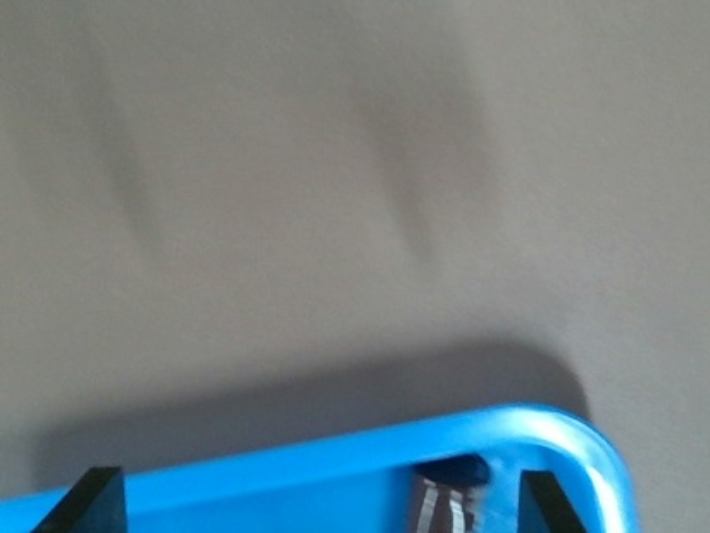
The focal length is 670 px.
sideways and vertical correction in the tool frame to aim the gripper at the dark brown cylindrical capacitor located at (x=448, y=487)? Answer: Right by 1.5 inches / down by 0.9 inches
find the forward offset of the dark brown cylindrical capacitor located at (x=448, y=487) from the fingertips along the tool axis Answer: 2.3 inches
